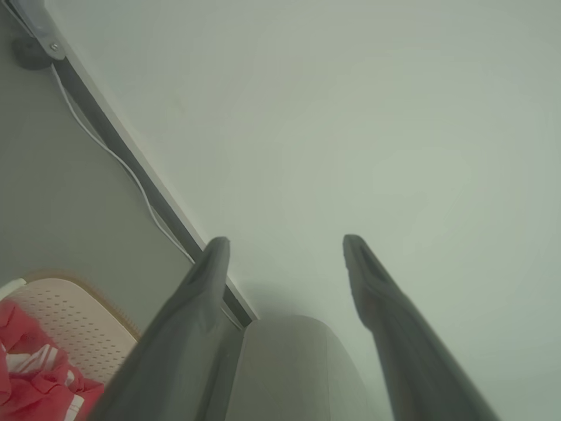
Give me the direct distance from pixel <474, 324> to pixel <484, 196>.
1. 43.0 cm 2. 66.9 cm 3. 27.6 cm
1. 43.0 cm
Could you estimate how far pixel <516, 136> is from the camera?
1. 51.4 cm 2. 24.9 cm
1. 51.4 cm
How much more distant from the viewpoint is pixel <255, 206> than pixel <225, 47>?
1. 8.9 cm 2. 19.3 cm 3. 4.1 cm 4. 1.9 cm
2. 19.3 cm
For the log: distance between pixel <315, 339> and pixel <516, 136>?
1. 269.2 cm 2. 126.1 cm 3. 574.4 cm 4. 59.1 cm
4. 59.1 cm
So how far away from us is pixel <474, 324> in this picture?
1. 44.9 cm 2. 80.3 cm
2. 80.3 cm
I'd like to know the distance between pixel <220, 216> and pixel <255, 206>.
1. 7.1 cm 2. 14.6 cm 3. 5.0 cm 4. 10.2 cm
4. 10.2 cm
